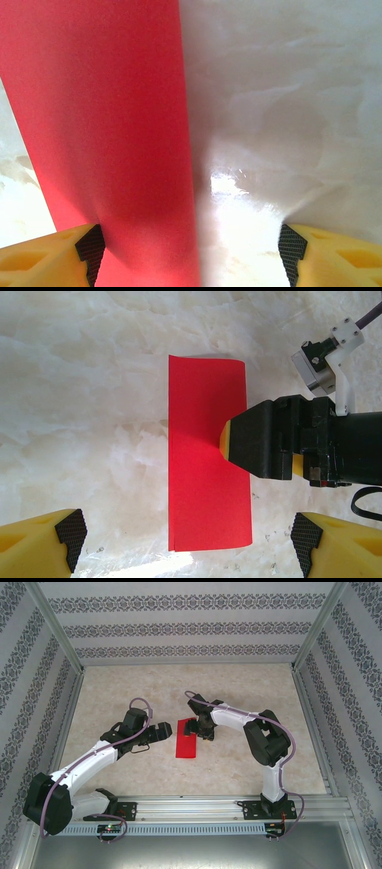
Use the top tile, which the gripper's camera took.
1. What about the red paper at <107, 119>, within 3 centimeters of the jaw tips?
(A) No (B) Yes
(A) No
